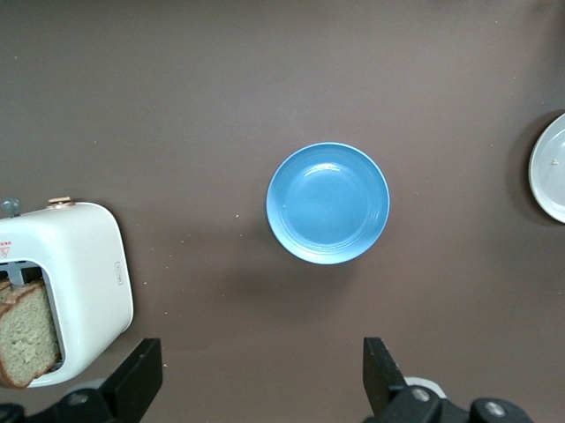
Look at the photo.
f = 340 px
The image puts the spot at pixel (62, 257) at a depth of 42.1 centimeters.
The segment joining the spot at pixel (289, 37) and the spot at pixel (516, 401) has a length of 77.3 centimeters.
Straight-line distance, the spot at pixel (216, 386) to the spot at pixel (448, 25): 73.0 centimeters.
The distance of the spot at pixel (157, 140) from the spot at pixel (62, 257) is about 23.0 centimeters.
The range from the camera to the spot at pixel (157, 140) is 55.4 centimeters.
